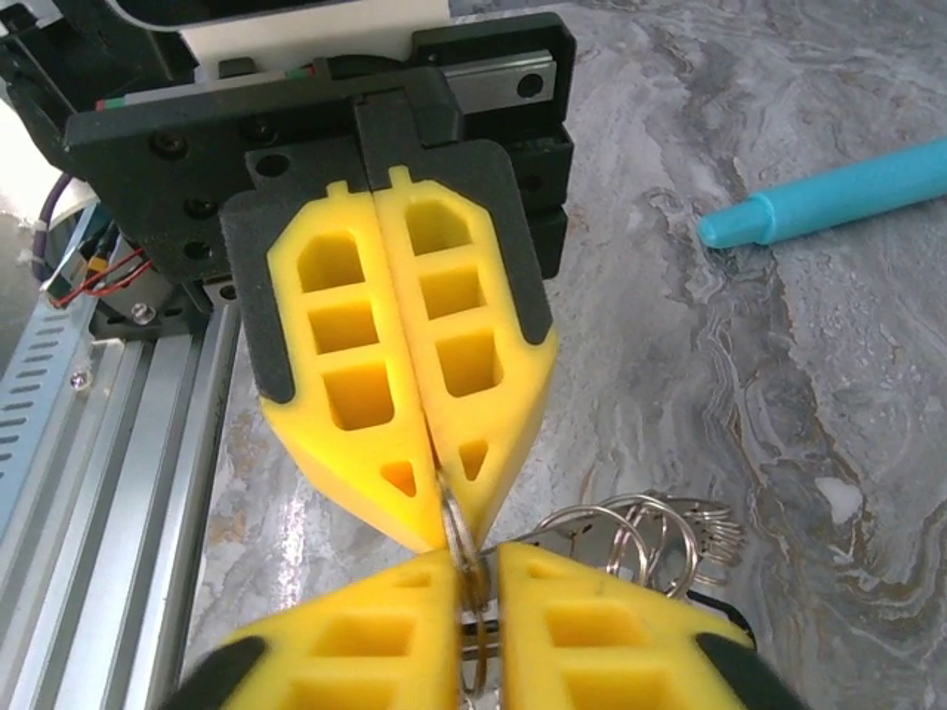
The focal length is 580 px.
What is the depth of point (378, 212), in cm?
10.2
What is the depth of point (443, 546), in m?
0.091
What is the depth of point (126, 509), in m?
0.282
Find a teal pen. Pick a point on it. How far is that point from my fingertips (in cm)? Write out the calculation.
Where the fingertips would meet: pixel (482, 574), depth ≈ 9.3 cm
Teal pen: pixel (892, 181), depth ≈ 33.4 cm
Ahead = object depth - fingertip depth = 33.4 - 9.3 = 24.1 cm
Right of the fingertips ≈ 24.3 cm
Down from the fingertips ≈ -13.7 cm
Total distance = √(ahead² + right² + down²) = √(24.1² + 24.3² + (-13.7)²) = 36.9 cm
